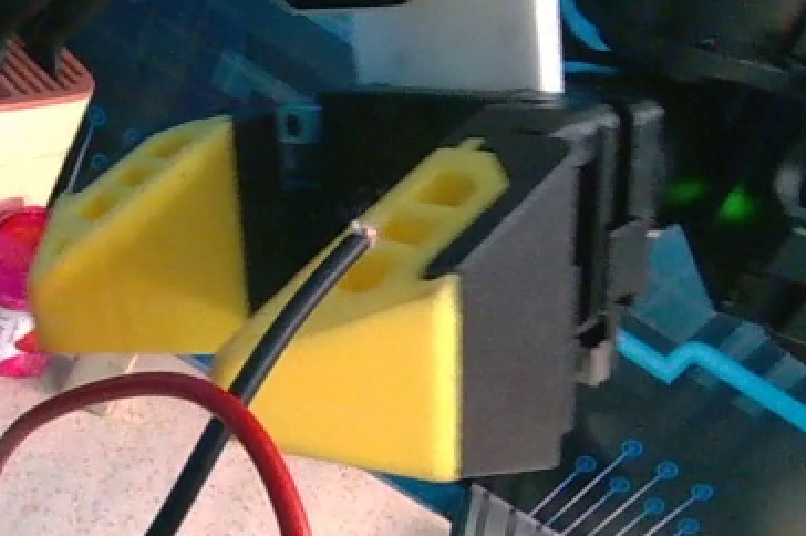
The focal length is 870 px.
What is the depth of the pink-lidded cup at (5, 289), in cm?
66.3
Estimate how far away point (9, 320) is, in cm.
60.5
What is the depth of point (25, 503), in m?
0.59
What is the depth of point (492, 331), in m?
0.13
